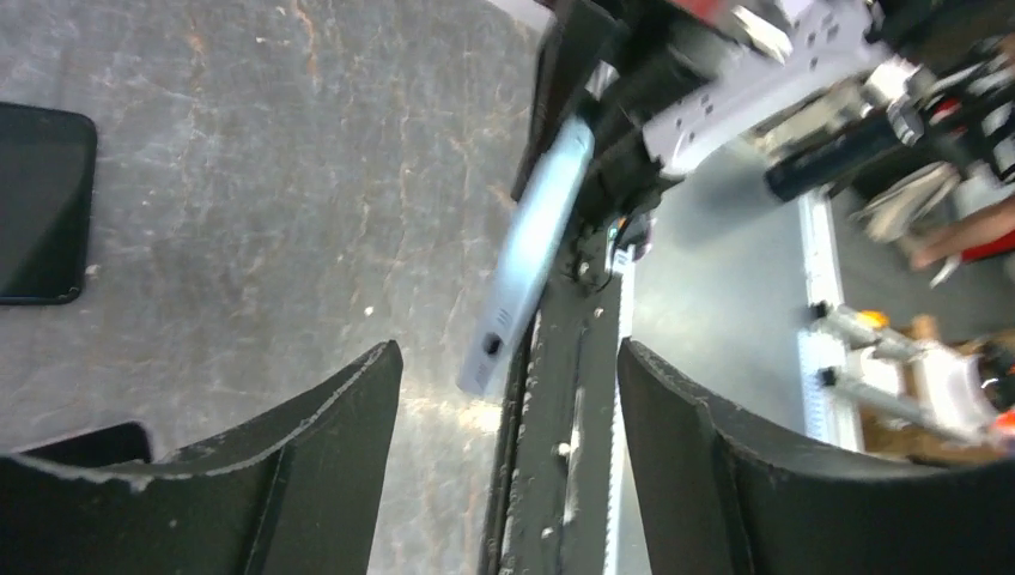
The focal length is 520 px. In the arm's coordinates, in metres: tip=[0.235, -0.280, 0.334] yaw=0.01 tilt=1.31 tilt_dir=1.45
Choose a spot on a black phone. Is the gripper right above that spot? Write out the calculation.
Black phone: at (47, 137)
Going straight down, the gripper lands at: (466, 376)
Gap right in the image ≈ -0.235 m
Gap up in the image ≈ 0.209 m
Image right, in the arm's axes = (cos(yaw), sin(yaw)) = (cos(0.01), sin(0.01)) = (1.000, 0.010)
Image up, in the arm's axes = (-sin(yaw), cos(yaw)) = (-0.010, 1.000)
Move = gap right × image right + gap up × image up = -0.235 × (1.000, 0.010) + 0.209 × (-0.010, 1.000) = (-0.237, 0.207) m
Goal = tip + move = (0.235, -0.280) + (-0.237, 0.207) = (-0.002, -0.073) m
Length of the move = √((-0.237)² + 0.207²) = 0.315 m
Lined up (within 0.02 m)? 0.315 ≥ 0.02, so no
